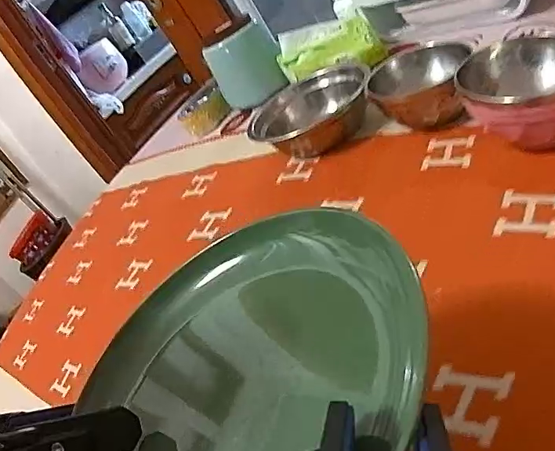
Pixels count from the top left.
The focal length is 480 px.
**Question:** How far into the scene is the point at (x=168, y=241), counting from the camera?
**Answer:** Depth: 57.1 cm.

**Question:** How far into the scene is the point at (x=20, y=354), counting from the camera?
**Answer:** Depth: 62.2 cm.

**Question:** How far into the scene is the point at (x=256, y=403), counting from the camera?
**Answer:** Depth: 16.3 cm.

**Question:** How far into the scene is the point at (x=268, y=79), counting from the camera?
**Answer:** Depth: 72.4 cm.

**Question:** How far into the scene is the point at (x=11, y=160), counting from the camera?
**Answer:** Depth: 175.9 cm.

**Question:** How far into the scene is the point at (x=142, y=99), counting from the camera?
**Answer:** Depth: 177.4 cm.

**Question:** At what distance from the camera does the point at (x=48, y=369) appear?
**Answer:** That's 53.5 cm.

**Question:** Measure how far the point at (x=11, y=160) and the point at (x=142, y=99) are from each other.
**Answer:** Straight line: 60.9 cm.

